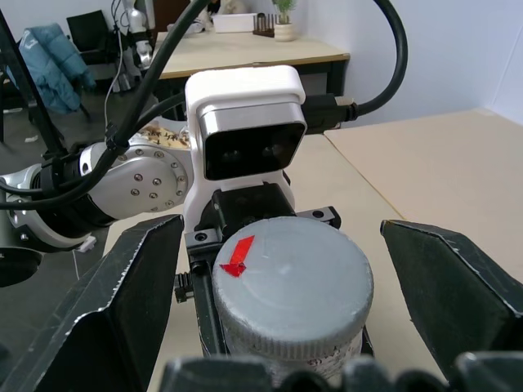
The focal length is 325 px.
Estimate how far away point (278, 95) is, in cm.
12.6
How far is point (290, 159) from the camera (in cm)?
15.2
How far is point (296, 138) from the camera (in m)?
0.136
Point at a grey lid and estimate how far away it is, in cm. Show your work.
Location: (292, 282)
Opposite edges: (214, 288), (372, 288)
Apparent span = 372 − 214 = 158 px
True span ≈ 4.2 cm
Depth = focal length × true span ÷ apparent span = 325 × 4.2 ÷ 158 = 8.6 cm
